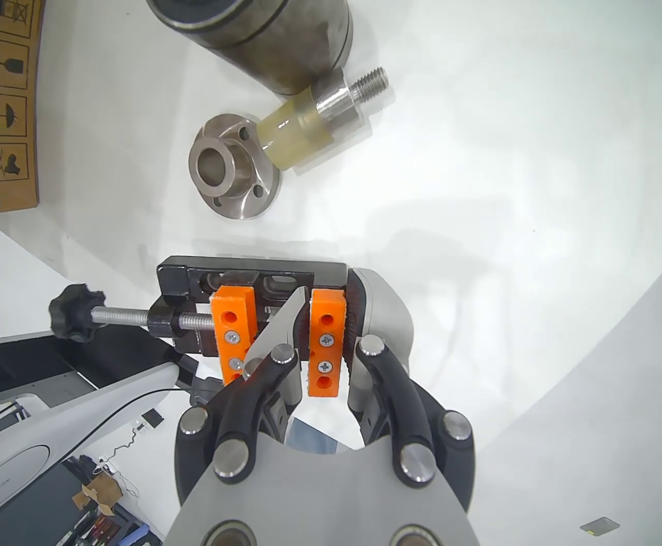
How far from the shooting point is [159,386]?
524 mm

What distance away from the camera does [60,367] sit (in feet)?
1.68

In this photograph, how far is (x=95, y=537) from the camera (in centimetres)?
172.3

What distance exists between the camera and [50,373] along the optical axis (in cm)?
49.1

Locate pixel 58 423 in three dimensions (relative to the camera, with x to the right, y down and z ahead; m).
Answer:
(-0.392, 0.212, 0.334)

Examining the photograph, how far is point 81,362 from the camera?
1.757 ft

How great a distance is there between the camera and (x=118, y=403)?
1.438ft

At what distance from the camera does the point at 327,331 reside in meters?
0.12

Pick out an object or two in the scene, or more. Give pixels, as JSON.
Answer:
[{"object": "small black vise", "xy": [172, 289]}]

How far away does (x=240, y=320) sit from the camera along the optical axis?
0.12m
